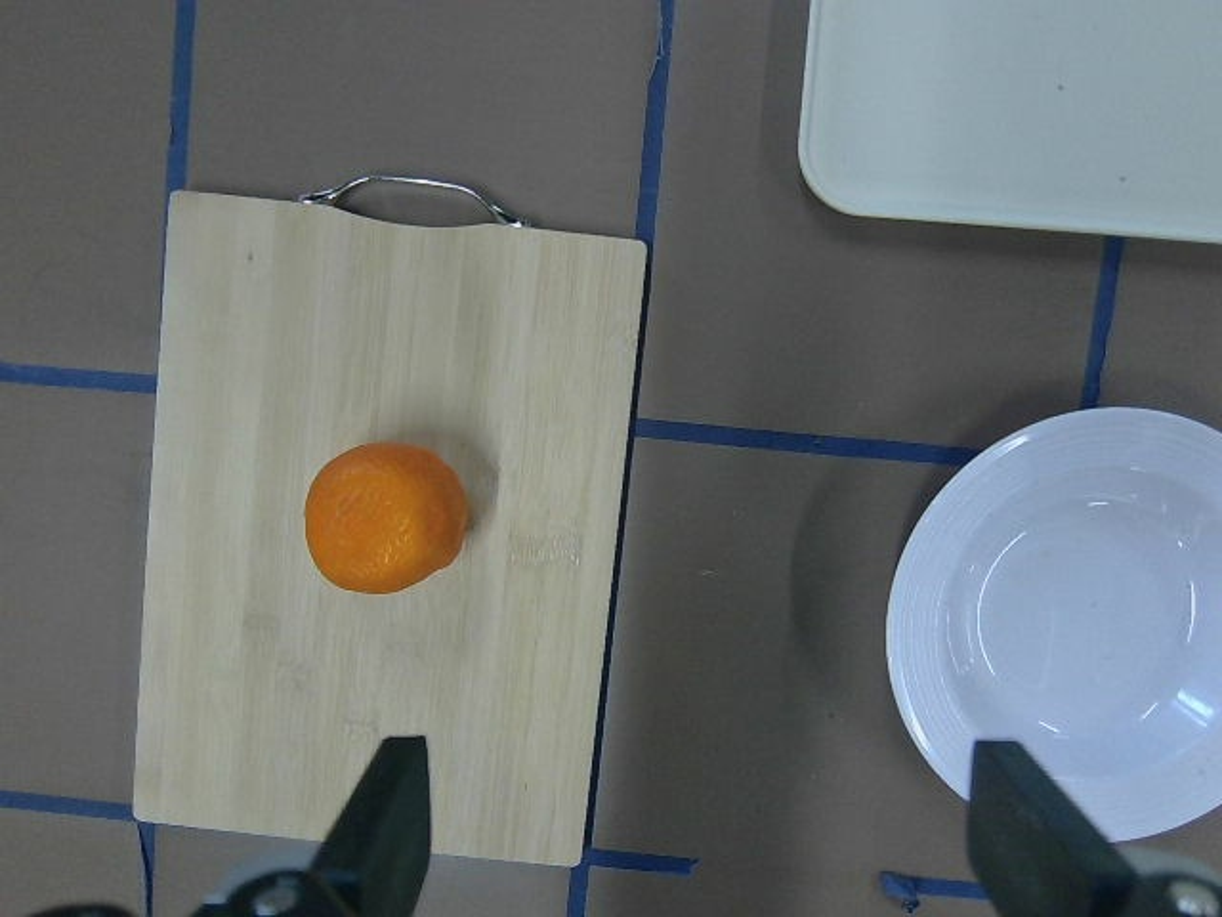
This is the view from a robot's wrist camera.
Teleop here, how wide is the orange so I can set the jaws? 74 mm.
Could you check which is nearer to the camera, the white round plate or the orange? The orange.
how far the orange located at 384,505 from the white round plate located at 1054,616 353 mm.
